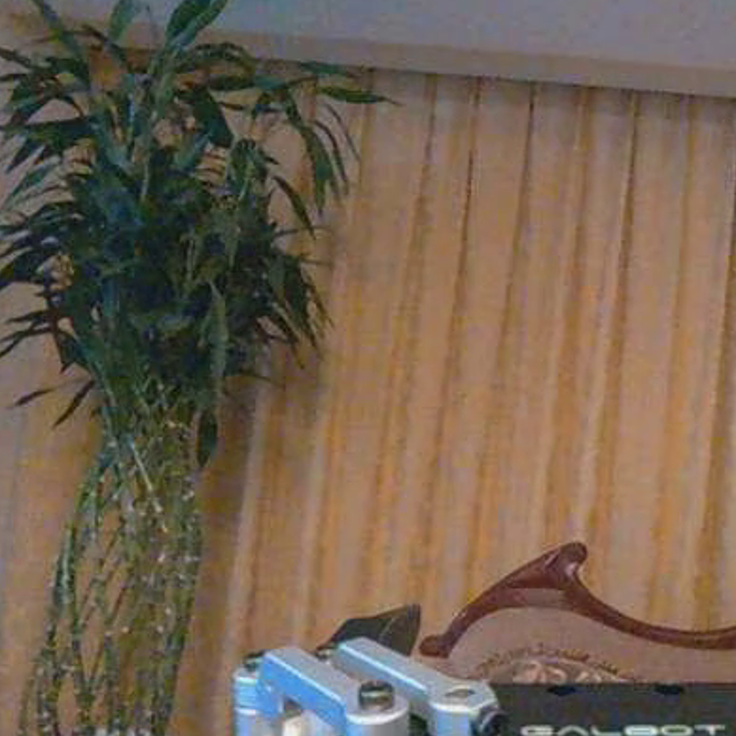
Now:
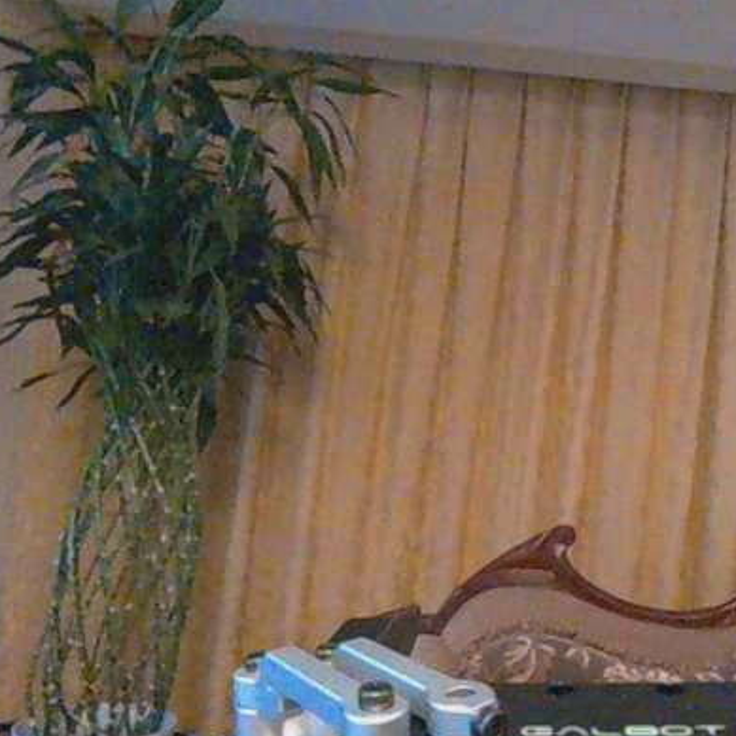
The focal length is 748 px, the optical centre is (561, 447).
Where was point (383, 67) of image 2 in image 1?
[386, 76]
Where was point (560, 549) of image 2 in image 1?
[571, 568]
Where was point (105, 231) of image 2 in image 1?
[101, 244]
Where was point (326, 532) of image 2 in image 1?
[331, 550]
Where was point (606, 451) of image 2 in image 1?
[617, 465]
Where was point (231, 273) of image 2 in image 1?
[231, 286]
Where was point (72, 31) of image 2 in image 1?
[70, 41]
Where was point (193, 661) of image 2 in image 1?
[196, 684]
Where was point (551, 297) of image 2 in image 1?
[560, 309]
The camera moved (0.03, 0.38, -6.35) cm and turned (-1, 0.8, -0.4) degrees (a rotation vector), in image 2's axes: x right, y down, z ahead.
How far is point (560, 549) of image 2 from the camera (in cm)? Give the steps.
Match in image 1: (571, 568)
Lens distortion: small
Without the rotation = (571, 568) rotated by (1, -0.8, 0.4) degrees = (560, 555)
Disparity in y = 555 - 549 = 6 px, too small to triangulate
Estimated depth ~ 187.0 cm
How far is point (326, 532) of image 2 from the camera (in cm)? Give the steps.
Match in image 1: (331, 550)
Lens distortion: small
Without the rotation = (331, 550) rotated by (1, -0.8, 0.4) degrees = (319, 536)
Disparity in x = 319 - 326 = -7 px, too small to triangulate
Estimated depth ~ 241.6 cm
